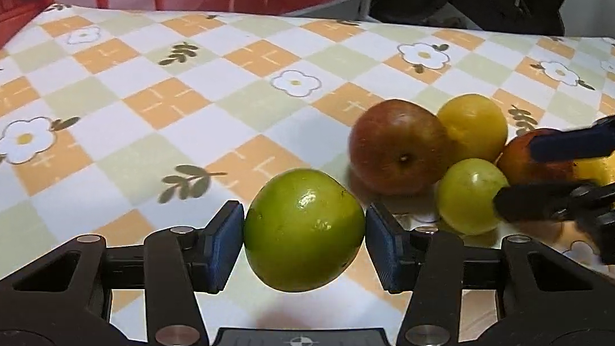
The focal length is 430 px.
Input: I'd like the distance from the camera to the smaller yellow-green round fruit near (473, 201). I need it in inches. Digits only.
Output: 9.2
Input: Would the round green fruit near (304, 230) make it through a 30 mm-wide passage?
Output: No.
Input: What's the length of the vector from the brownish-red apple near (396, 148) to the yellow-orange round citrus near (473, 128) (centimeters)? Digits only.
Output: 6.5
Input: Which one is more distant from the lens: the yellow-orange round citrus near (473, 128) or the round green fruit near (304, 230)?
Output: yellow-orange round citrus
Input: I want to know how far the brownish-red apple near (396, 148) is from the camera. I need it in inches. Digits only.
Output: 9.8
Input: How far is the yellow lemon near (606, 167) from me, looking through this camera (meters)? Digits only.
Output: 0.242
